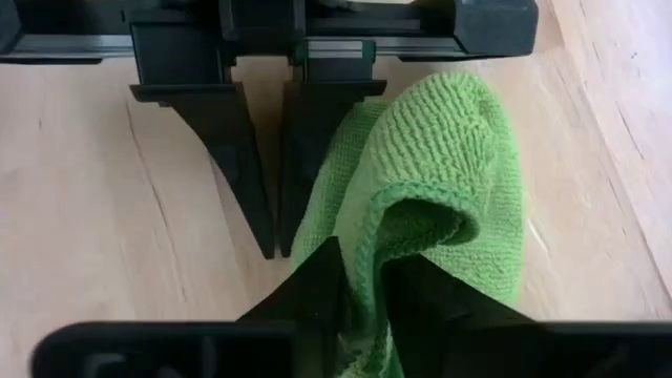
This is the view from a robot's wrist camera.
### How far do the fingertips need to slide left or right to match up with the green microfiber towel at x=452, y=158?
Right by 0.7 inches

